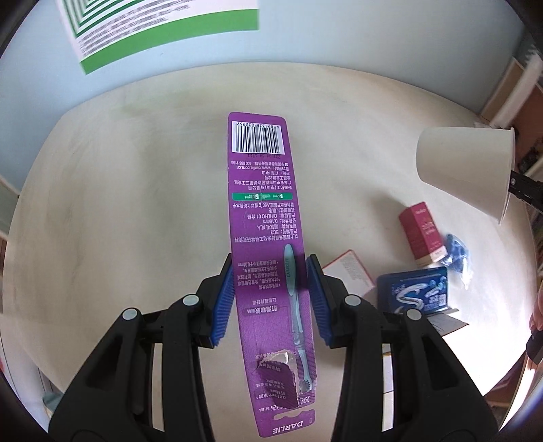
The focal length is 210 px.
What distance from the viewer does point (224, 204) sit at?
0.227 metres

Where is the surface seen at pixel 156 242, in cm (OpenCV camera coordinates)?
(-13.0, 3.3, 20.7)

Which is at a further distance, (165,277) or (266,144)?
(165,277)

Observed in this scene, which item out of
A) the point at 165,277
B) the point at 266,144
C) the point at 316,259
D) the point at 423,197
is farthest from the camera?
the point at 423,197

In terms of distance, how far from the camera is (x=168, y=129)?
0.923 ft

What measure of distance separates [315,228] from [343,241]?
1.30 inches

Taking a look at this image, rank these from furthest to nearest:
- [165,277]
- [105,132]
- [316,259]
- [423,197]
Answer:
[105,132], [423,197], [165,277], [316,259]

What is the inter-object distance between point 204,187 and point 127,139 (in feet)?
0.642

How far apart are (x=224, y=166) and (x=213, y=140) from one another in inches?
2.04

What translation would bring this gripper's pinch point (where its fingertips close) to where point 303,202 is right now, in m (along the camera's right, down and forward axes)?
(0.034, -0.046, 0.098)

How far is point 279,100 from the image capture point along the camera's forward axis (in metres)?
0.307

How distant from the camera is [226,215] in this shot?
22.1cm

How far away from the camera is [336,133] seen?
0.904ft

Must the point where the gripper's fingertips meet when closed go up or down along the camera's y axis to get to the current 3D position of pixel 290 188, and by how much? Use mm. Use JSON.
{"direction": "up", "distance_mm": 49}

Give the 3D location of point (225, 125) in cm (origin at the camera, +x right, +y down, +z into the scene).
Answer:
(-6.7, -12.6, 28.0)

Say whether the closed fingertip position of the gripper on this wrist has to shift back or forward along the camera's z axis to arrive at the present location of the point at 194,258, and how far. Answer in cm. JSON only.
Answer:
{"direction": "forward", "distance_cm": 7.0}

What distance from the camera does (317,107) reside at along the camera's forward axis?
301 mm

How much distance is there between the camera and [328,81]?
339 mm

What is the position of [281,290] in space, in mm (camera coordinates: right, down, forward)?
(5, 41, 106)

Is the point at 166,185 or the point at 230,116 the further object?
the point at 166,185

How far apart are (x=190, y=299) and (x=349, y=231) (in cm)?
18.2

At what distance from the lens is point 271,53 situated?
0.362 meters

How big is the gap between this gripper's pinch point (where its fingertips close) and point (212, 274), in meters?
0.090

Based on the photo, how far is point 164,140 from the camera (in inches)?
10.68

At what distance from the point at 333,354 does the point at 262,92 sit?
382 millimetres

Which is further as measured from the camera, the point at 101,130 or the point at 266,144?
the point at 101,130

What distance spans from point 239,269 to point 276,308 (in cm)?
2.8
